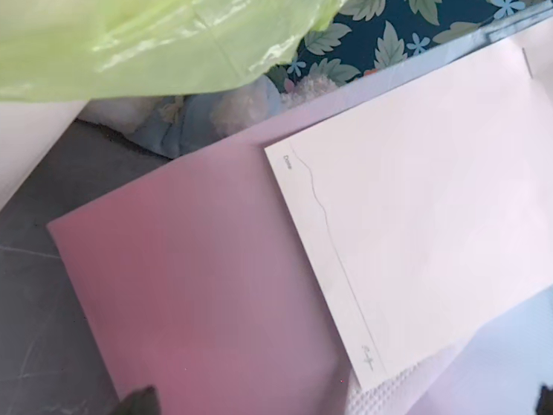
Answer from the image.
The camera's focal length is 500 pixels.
What's the distance between the point at (x=513, y=307) and the point at (x=392, y=137)? [millimeters] A rough figure will do. Format: JSON
Answer: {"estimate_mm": 84}
Depth of the point at (x=525, y=263) from the viewer? [millimeters] A rough figure will do. Format: JSON
Answer: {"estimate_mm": 180}
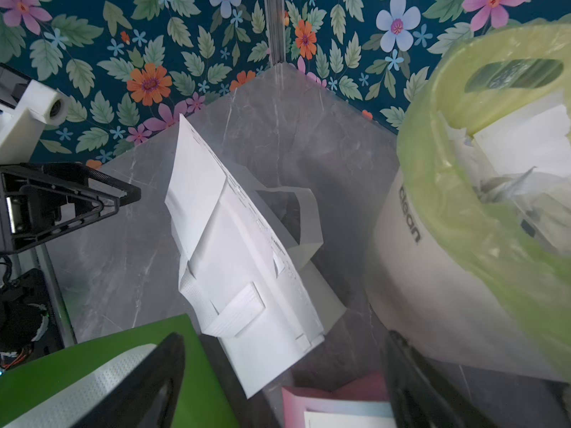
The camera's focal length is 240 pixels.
What's the distance between the point at (x=119, y=143) and the point at (x=115, y=118)? [millimeters] A rough figure will do. Format: JSON
Answer: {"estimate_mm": 66}
Depth of the point at (x=424, y=276) from the viewer? [millimeters] A rough figure will do. Format: JSON
Answer: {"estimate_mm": 197}
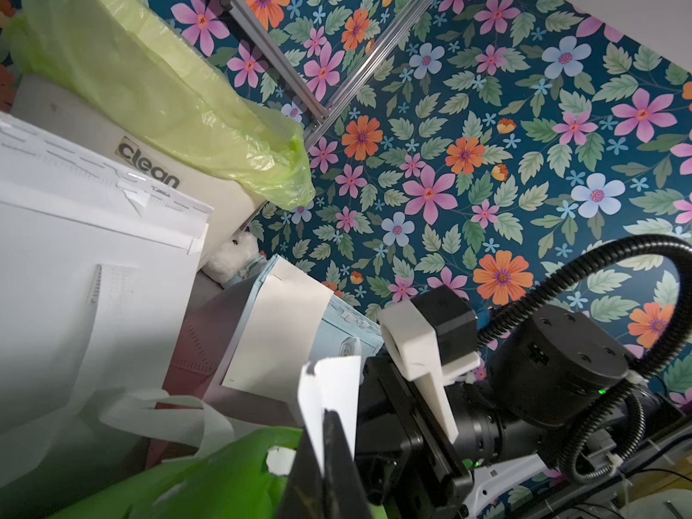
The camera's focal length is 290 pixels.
What's the distance between the point at (x=605, y=118) and the point at (x=102, y=104)? [millimeters] A rough figure will do. Format: JSON
Answer: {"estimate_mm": 897}
Depth of the point at (x=350, y=494) from the viewer? [millimeters] A rough figure will do. Format: JSON
Answer: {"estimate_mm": 61}
